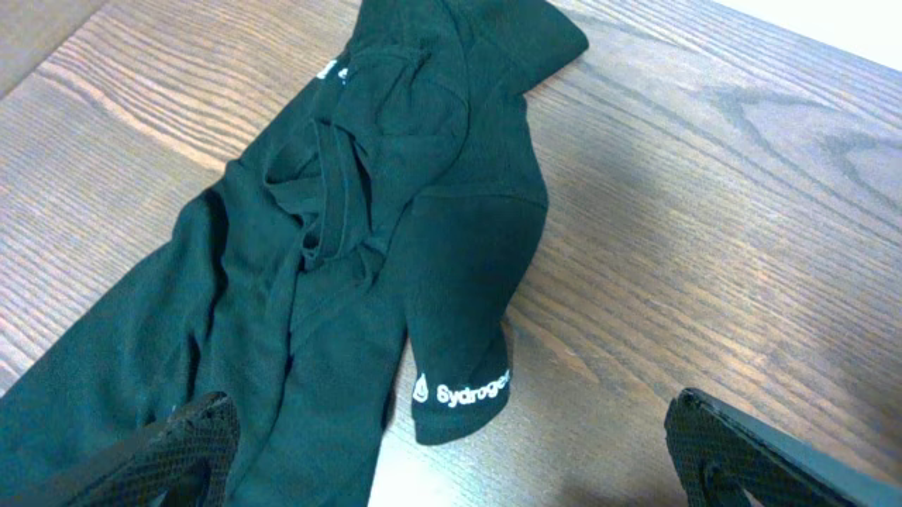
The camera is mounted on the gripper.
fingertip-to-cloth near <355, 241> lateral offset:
left: 6.4 centimeters
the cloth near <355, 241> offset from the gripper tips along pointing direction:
20.0 centimeters
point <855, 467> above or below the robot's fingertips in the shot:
below
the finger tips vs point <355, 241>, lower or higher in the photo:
lower
